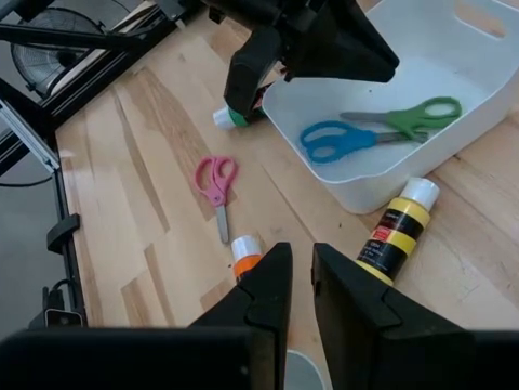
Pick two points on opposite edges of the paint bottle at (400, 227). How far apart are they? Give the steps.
Real size ≈ 3.1 cm
Opposite edges: (382, 216), (417, 237)
Apparent size = sqrt((417 - 382)^2 + (237 - 216)^2) = 41 px
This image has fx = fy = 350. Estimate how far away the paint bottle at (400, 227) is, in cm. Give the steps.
Distance = focal length * real size / apparent size = 350 * 3.1 / 41 = 26.5 cm
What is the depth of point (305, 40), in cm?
23.6
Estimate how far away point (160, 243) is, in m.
0.42
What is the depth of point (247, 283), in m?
0.08
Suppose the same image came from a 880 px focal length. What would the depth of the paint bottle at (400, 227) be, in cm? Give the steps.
Distance = focal length * real size / apparent size = 880 * 3.1 / 41 = 66.5 cm
